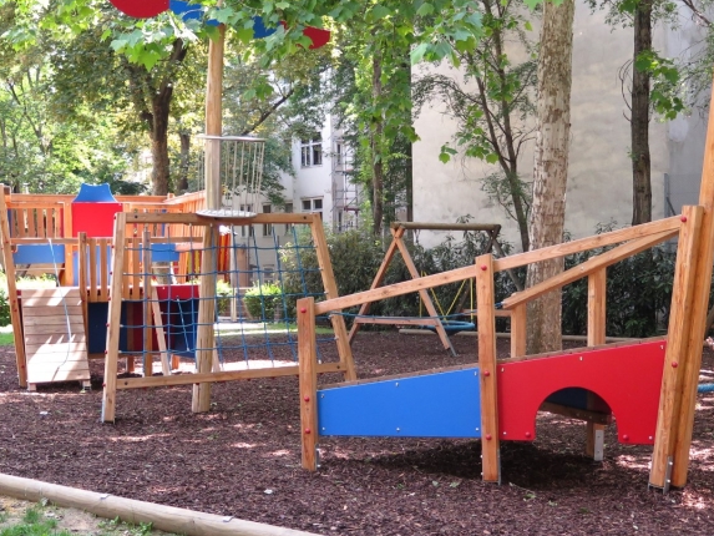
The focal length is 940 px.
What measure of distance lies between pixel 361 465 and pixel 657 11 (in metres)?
13.3

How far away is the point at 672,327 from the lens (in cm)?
508

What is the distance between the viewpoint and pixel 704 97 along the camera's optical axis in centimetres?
1976

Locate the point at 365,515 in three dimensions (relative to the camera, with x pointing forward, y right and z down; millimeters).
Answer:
(4866, 45, 1281)

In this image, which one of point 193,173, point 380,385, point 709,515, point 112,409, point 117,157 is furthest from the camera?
point 117,157

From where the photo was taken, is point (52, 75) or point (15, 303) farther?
point (52, 75)

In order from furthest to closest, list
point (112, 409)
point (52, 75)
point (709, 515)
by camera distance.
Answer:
point (52, 75) > point (112, 409) > point (709, 515)

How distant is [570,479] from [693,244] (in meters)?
1.73

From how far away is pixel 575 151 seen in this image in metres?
21.3

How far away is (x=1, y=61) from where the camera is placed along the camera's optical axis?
22.5m

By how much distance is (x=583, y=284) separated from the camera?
615 inches

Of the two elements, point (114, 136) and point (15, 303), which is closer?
point (15, 303)

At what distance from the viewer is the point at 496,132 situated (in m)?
22.5

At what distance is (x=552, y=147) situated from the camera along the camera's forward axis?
9.42 metres

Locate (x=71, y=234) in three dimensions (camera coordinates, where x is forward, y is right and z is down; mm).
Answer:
(11657, -3538, -410)

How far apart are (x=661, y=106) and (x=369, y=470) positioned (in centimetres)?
707

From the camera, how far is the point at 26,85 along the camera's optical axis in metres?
37.6

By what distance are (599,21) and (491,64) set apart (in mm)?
6660

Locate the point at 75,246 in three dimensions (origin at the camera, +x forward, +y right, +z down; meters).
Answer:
(11.88, -3.56, -0.28)

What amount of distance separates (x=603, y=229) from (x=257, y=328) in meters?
7.30

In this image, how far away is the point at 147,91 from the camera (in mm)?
21217

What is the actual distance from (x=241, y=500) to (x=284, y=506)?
0.29 m

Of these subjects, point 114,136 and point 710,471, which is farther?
point 114,136
